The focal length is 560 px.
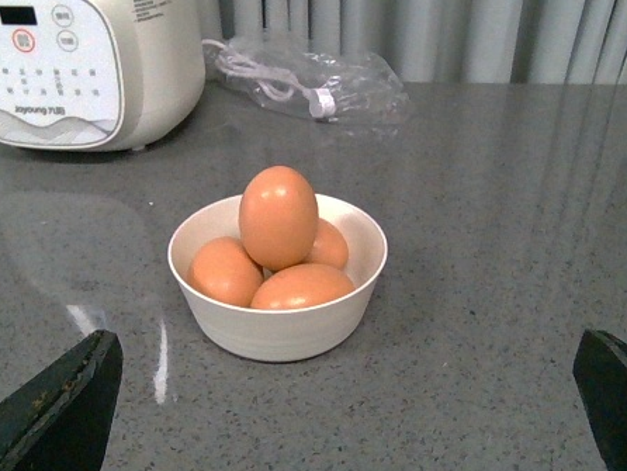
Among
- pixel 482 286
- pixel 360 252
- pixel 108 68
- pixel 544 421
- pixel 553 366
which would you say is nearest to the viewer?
pixel 544 421

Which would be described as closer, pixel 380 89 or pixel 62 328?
pixel 62 328

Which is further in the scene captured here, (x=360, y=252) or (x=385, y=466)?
(x=360, y=252)

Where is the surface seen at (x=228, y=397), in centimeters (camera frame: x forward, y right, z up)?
(27.2, -4.1, -7.8)

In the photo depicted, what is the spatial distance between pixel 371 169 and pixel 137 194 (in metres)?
0.201

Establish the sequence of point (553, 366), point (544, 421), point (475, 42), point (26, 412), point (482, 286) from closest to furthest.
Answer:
point (26, 412) < point (544, 421) < point (553, 366) < point (482, 286) < point (475, 42)

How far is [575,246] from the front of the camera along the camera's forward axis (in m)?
0.389

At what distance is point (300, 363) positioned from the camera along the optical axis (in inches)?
11.51

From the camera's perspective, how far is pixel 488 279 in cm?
35.7

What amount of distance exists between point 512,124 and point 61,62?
43.8cm

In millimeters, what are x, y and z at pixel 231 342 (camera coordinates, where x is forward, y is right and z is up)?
(281, -41, -53)

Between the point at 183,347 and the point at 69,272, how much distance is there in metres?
0.111

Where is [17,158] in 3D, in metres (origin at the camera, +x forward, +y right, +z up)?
(0.505, -0.274, 0.072)

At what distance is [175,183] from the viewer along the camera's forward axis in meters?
0.465

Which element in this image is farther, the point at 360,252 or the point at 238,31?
the point at 238,31

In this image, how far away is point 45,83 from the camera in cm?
44.0

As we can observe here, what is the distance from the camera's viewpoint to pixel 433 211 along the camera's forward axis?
42.9 centimetres

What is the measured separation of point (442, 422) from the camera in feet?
0.859

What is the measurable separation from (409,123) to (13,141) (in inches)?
15.08

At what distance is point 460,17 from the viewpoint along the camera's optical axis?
69.3 centimetres

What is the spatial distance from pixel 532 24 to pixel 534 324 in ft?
1.688

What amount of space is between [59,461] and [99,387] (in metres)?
0.014

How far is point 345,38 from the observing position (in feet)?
2.244
